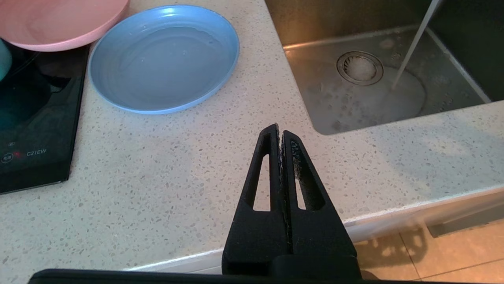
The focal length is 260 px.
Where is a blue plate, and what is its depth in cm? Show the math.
Location: (163, 60)
Edges: (90, 79), (238, 41)
Size in pixels = √((238 − 90)² + (79 − 41)²) = 153 px
Actual size ≈ 20.5 cm
Distance from the camera = focal length × actual size ÷ size in pixels = 260 × 20.5 ÷ 153 = 34.8 cm
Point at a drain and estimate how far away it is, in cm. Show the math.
Location: (359, 66)
Edges: (337, 68), (382, 68)
Size in pixels = 382 − 337 = 45 px
Actual size ≈ 10.8 cm
Distance from the camera = focal length × actual size ÷ size in pixels = 260 × 10.8 ÷ 45 = 62.4 cm
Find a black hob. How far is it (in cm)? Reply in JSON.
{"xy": [41, 84], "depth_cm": 35.8}
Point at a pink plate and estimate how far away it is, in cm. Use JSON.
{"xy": [44, 25], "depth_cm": 40.4}
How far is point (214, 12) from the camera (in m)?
0.386
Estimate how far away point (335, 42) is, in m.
0.659
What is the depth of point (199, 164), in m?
0.296
